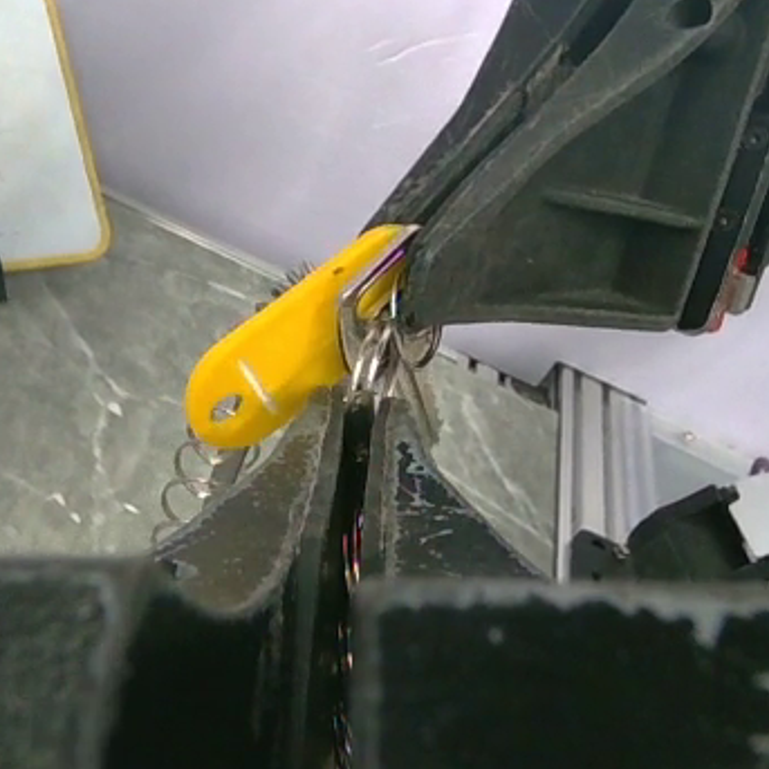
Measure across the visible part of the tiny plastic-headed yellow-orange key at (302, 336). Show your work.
Actual span ≈ 1.6 cm
Endpoints: (274, 299), (338, 382)
Apparent span = √((338 − 274)² + (382 − 299)²) = 105 px
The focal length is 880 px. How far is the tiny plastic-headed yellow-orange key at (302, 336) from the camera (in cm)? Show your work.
Depth = focal length × actual span ÷ apparent span = 880 × 1.6 ÷ 105 = 13.4 cm
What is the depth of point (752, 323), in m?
0.758
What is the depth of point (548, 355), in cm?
80.8
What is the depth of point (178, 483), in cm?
54.1
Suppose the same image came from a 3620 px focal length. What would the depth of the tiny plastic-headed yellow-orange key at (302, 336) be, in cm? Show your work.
Depth = focal length × actual span ÷ apparent span = 3620 × 1.6 ÷ 105 = 55.2 cm
